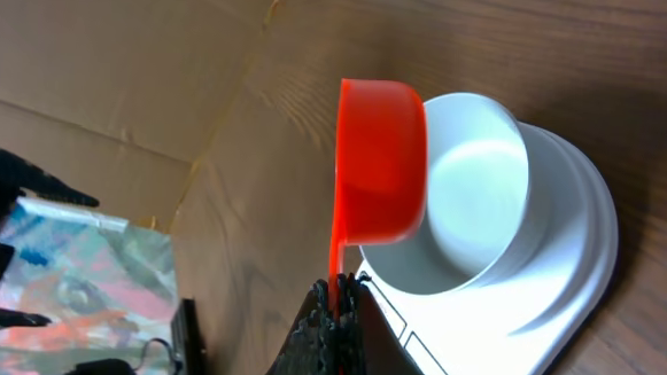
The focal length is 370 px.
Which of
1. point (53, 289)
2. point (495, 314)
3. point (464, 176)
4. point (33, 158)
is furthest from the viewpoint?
point (53, 289)

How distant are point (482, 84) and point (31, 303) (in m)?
1.201

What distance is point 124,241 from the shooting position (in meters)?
0.991

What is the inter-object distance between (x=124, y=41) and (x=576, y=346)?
0.916 metres

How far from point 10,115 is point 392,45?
0.809m

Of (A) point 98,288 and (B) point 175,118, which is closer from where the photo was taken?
(B) point 175,118

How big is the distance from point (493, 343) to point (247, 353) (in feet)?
1.173

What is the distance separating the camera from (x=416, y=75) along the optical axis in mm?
387

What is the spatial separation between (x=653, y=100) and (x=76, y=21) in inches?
36.45

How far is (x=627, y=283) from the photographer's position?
20.0cm

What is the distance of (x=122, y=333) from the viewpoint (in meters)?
1.118

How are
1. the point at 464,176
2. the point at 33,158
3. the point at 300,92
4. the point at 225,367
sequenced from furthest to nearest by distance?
1. the point at 33,158
2. the point at 300,92
3. the point at 225,367
4. the point at 464,176

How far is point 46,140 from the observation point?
0.804 meters

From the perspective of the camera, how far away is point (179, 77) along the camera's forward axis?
859mm

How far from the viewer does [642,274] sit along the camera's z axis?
0.196 meters

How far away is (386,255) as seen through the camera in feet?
0.797

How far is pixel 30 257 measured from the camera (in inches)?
36.03

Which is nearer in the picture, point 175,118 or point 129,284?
point 175,118

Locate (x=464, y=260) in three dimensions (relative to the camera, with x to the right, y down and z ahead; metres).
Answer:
(0.080, 0.045, 0.230)

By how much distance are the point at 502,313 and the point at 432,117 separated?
4.87 inches

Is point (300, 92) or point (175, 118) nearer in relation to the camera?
point (300, 92)

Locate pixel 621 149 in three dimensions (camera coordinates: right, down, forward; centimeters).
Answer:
(17.0, -2.2, 22.1)

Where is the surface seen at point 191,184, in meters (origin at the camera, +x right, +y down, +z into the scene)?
(-0.371, -0.009, 0.965)
